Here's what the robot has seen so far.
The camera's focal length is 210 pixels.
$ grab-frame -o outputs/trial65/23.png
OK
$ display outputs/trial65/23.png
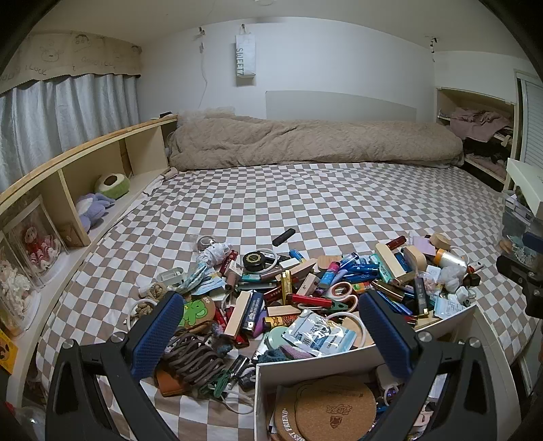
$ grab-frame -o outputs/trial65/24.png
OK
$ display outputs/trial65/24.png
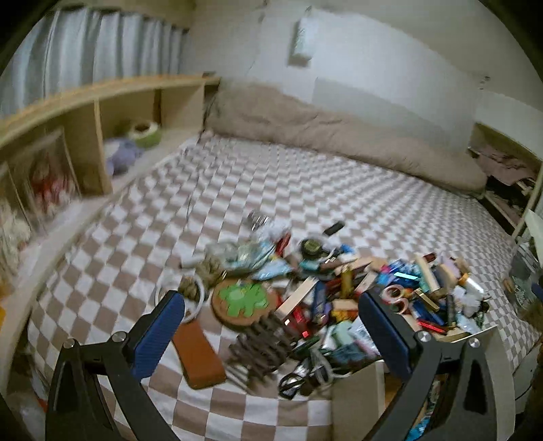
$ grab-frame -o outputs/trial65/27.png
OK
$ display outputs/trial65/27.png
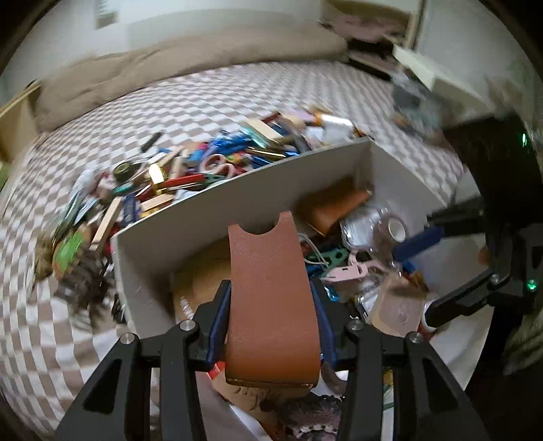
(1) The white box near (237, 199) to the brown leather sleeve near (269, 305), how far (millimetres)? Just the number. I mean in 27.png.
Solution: 110
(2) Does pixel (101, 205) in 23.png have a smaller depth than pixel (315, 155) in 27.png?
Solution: No
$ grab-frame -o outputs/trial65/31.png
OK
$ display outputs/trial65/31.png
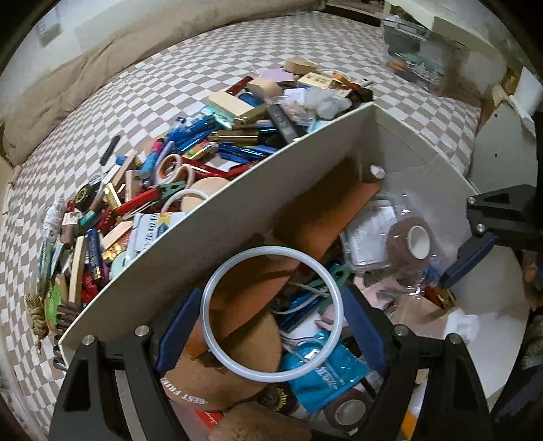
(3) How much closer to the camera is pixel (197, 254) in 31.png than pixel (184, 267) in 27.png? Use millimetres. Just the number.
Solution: 59
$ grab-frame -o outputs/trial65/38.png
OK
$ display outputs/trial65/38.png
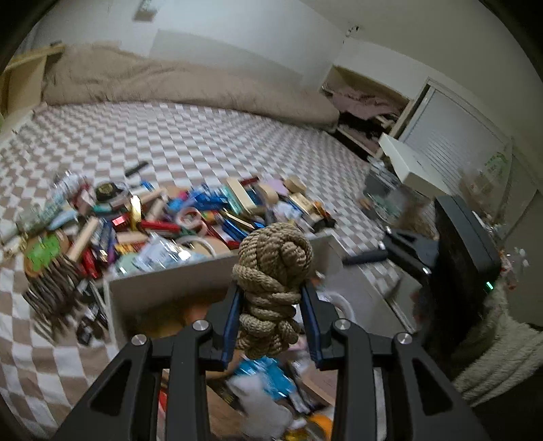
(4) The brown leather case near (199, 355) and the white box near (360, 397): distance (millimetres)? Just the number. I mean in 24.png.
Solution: 192
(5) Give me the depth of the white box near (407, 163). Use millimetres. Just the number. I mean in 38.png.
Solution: 558
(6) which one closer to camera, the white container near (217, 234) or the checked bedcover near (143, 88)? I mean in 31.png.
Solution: white container
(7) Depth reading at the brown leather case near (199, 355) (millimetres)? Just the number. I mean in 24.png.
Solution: 216
